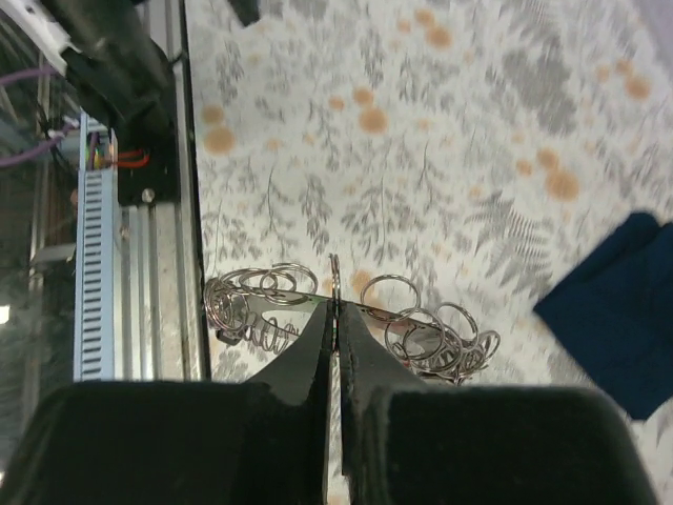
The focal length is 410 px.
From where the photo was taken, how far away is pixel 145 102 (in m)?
0.425

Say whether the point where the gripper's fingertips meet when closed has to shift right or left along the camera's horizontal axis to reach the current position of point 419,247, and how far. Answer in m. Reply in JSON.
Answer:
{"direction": "right", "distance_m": 0.096}

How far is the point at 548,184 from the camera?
53.9 centimetres

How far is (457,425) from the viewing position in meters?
0.032

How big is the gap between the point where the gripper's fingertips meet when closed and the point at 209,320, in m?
0.336

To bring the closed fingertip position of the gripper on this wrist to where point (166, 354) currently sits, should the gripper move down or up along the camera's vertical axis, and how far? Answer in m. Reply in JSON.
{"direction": "down", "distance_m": 0.085}

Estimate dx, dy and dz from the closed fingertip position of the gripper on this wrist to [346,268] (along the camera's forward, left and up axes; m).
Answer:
(0.334, -0.008, 0.005)

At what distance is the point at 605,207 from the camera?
53.5 centimetres

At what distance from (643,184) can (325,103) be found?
44.3 centimetres

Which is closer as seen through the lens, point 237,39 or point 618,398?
point 618,398

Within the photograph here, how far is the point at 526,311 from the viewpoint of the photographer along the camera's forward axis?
48.4 centimetres

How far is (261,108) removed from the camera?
540 millimetres

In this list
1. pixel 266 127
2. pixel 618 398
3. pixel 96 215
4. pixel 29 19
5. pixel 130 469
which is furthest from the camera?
pixel 266 127

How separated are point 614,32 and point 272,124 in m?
0.552

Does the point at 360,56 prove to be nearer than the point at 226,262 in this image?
No

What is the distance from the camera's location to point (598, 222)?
52.8cm

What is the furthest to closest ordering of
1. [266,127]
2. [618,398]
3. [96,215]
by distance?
[266,127] > [96,215] > [618,398]

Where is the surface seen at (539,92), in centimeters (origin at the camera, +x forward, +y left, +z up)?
(58.4, -28.6, 23.7)

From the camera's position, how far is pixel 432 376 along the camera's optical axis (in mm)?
455

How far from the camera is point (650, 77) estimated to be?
0.610m

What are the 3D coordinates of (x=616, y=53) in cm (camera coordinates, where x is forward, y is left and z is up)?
(61.9, -42.1, 31.1)

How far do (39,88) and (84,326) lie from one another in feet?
1.102

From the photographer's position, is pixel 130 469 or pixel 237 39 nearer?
pixel 130 469

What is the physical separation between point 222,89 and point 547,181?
1.467ft

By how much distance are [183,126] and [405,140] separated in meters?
0.287

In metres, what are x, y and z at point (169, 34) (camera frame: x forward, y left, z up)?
(0.561, 0.234, 0.307)

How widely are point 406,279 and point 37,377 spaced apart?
1.345 feet
